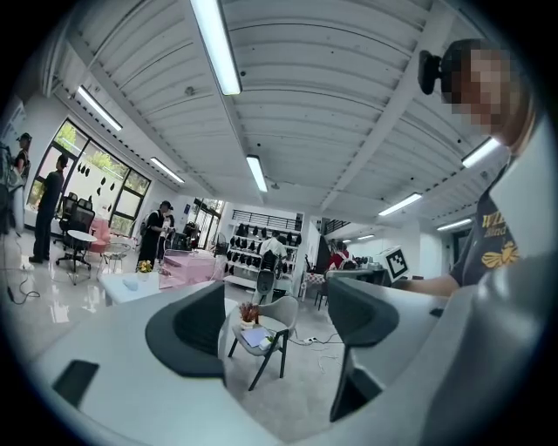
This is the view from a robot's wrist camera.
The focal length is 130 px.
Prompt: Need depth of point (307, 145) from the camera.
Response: 1.89m.

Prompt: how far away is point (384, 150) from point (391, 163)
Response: 0.36m.

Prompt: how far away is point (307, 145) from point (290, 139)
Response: 0.27m.

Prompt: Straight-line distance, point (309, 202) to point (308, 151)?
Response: 2.18m.

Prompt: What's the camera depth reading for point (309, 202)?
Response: 4.05m.

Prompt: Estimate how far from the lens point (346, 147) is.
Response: 1.73m.

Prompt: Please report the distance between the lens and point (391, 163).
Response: 1.70m.

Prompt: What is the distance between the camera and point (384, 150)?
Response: 1.53m.

